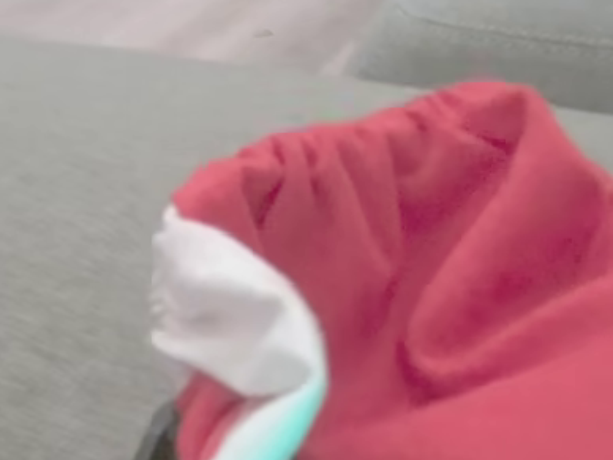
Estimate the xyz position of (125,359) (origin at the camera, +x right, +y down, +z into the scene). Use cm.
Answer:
(-4.4, 3.1, 18.4)

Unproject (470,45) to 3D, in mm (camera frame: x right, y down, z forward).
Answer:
(99, -111, 521)

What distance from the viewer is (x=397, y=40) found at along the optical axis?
1.785ft

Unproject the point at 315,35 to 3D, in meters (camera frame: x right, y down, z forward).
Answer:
(0.010, -0.335, 1.448)

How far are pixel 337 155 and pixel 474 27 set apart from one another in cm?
42.1

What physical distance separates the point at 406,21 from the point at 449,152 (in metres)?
0.432

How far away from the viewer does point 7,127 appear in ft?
0.981

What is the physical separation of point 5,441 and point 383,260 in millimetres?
95

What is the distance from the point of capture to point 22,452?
159mm

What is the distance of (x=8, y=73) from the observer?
357 mm

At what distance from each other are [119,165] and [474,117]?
16.1 cm

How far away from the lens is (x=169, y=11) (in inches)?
61.38

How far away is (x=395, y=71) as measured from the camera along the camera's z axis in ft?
1.778

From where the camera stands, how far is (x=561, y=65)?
1.646 ft

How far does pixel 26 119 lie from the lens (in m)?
0.305

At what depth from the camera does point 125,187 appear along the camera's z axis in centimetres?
25.6
